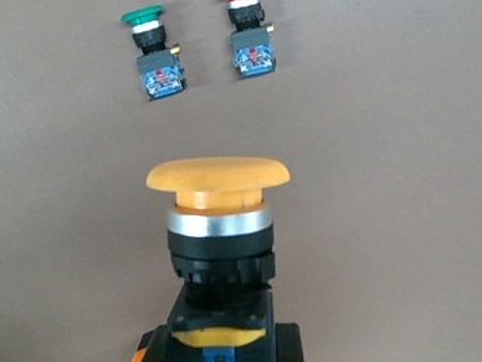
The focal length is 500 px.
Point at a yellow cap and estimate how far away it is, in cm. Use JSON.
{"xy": [209, 184], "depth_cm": 13.2}
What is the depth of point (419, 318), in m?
0.54
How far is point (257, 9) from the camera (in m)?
0.43
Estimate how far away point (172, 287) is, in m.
0.54
